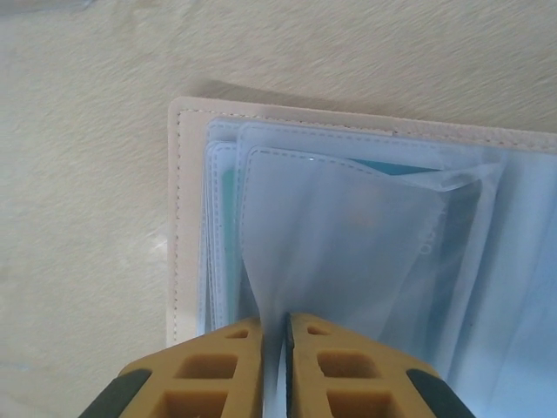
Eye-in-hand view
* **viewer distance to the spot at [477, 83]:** 81 mm
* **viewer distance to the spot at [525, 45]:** 77 mm
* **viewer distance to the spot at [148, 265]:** 114 mm
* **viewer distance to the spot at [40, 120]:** 112 mm
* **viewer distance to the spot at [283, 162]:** 89 mm
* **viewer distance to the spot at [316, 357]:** 69 mm
